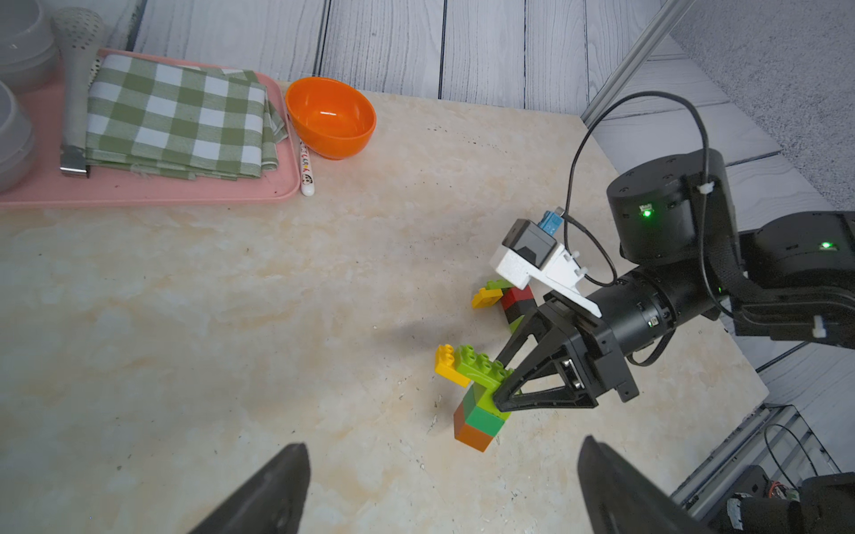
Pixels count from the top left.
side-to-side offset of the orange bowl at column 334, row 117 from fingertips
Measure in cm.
It's 15 cm left.
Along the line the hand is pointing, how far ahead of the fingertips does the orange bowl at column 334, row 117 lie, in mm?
411 mm forward.
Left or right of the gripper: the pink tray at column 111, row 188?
From what I can see, left.
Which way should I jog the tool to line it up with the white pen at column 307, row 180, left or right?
Left.
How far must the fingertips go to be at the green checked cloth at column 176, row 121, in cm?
43 cm in a straight line.
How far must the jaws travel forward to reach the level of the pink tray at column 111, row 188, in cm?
That'd be 24 cm.
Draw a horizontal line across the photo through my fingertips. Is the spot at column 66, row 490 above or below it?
In the photo, the spot at column 66, row 490 is below the fingertips.
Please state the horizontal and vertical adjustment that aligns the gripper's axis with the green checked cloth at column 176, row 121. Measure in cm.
Shift 29 cm left and 9 cm up.
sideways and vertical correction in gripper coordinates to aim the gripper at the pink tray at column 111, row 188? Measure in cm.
Move the gripper 32 cm left and 3 cm up.
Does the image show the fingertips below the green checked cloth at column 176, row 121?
Yes.
